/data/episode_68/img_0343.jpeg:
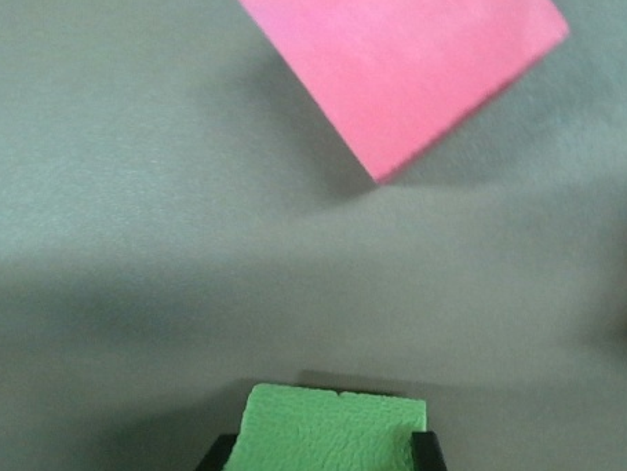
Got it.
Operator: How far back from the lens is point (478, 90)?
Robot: 12.8 cm
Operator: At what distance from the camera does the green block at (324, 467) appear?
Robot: 13.3 cm
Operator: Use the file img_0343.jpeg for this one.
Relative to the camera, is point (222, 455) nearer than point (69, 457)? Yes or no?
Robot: yes
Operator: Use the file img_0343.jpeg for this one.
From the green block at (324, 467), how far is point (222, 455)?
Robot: 2.9 cm
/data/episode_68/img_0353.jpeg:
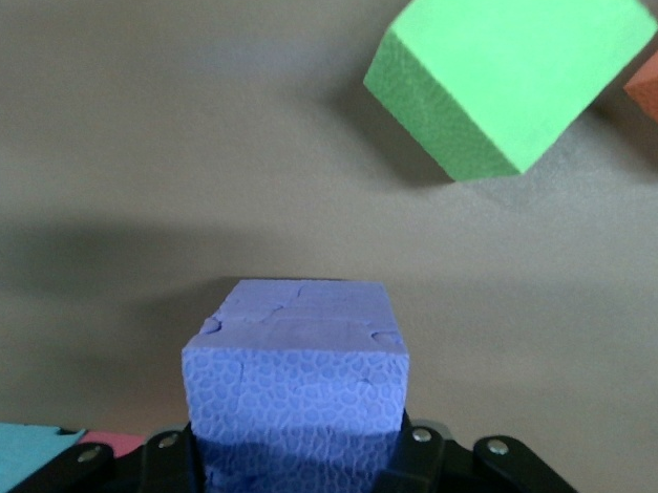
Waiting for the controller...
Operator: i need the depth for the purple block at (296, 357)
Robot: 10.1 cm
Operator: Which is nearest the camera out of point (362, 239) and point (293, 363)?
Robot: point (293, 363)
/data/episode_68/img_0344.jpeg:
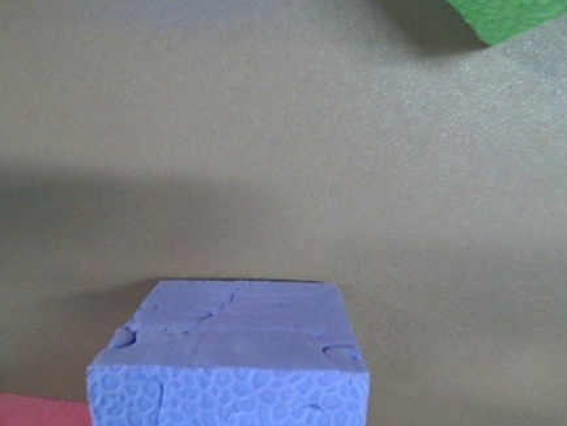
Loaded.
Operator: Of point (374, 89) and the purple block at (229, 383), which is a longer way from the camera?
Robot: point (374, 89)
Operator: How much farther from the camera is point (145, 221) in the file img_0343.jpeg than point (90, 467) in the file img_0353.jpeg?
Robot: 10.8 cm
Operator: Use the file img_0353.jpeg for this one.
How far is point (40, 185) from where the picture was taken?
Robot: 18.0 cm
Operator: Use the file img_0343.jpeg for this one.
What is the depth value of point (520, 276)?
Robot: 18.5 cm
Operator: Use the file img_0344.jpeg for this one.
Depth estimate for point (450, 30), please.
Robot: 16.1 cm
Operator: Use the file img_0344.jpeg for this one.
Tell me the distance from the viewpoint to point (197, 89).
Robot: 16.3 cm
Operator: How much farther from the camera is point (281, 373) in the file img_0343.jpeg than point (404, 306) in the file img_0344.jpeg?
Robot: 2.9 cm
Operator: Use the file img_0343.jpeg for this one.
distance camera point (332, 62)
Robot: 13.3 cm
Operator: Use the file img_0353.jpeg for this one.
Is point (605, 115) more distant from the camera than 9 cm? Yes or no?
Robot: yes
